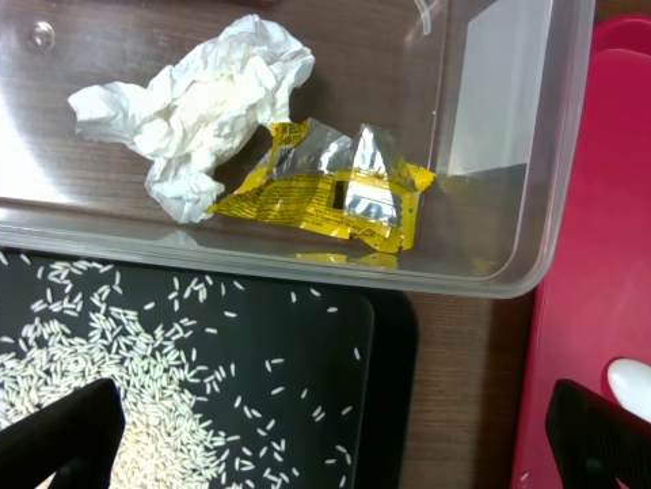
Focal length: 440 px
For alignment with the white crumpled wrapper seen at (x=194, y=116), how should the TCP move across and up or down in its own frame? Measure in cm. The gripper should go 6.2 centimetres left and 3.9 centimetres up.
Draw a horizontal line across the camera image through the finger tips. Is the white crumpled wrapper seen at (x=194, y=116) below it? No.
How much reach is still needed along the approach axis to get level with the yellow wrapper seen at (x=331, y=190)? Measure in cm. Close to 11.4 centimetres.
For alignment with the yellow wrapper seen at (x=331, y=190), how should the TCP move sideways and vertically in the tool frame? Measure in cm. About 0.3 centimetres left and 0.9 centimetres up.
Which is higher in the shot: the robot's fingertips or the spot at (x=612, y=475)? In the shot, the robot's fingertips appear higher than the spot at (x=612, y=475).
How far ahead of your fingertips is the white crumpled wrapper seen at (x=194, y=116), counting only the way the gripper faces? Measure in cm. Estimated 12.6 centimetres.
